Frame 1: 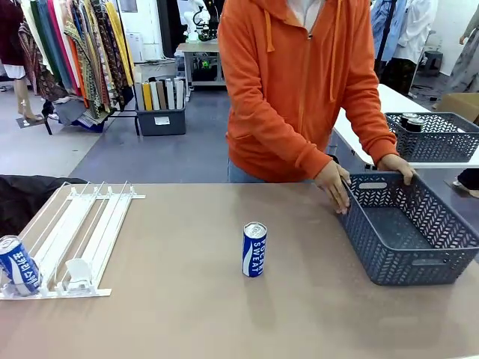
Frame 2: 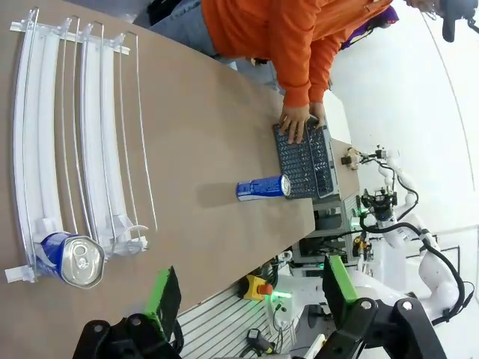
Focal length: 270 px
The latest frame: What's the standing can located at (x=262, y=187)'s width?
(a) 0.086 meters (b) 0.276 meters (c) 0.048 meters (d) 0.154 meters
c
